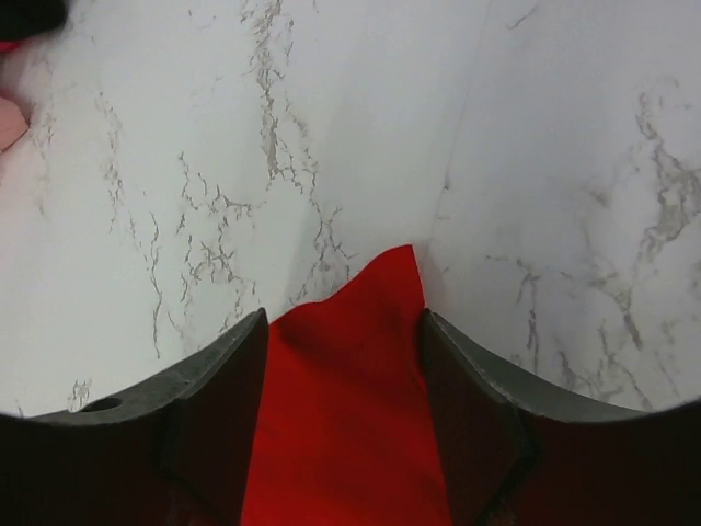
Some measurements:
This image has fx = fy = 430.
point [388, 54] depth (from camera) - 17 cm
point [82, 69] depth (from camera) - 25 cm
point [280, 420] depth (from camera) - 16 cm
point [599, 54] depth (from camera) - 14 cm
point [518, 166] depth (from camera) - 15 cm
point [424, 242] depth (from camera) - 16 cm
point-to-point distance point [82, 69]–point [424, 242] - 23 cm
distance from point [388, 54] to point [280, 420] - 15 cm
